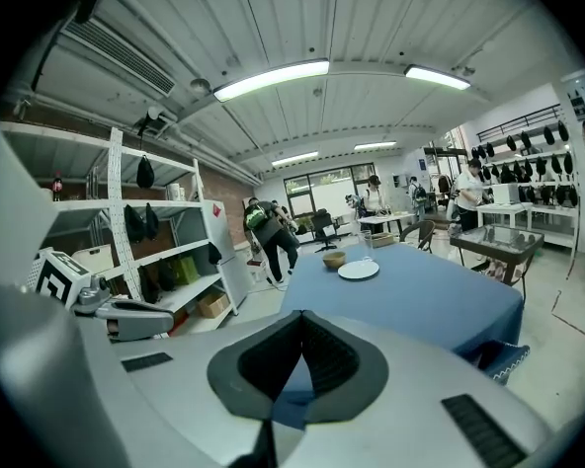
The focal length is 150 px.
Question: What distance separates the bowl at pixel (334, 260) from the camera in metres? Number only.
Answer: 0.61

Question: Work out how far the spot at pixel (420, 235) is from the camera's viewpoint. (Unit: metres) Number only.
Answer: 1.61

Question: please estimate depth for the spot at pixel (261, 195)
(Unit: metres) Number only.
Answer: 5.14

Question: distance the bowl at pixel (334, 260) and the spot at pixel (420, 235)
(Unit: metres) Number only.
Answer: 1.82

Question: Compute the norm of the vector from the spot at pixel (230, 295) to the spot at pixel (308, 256). (Unit: metres) Number only.
Answer: 1.36

Question: I need to know: is the spot at pixel (308, 256) nearer the camera than the spot at pixel (188, 221) is?
Answer: yep

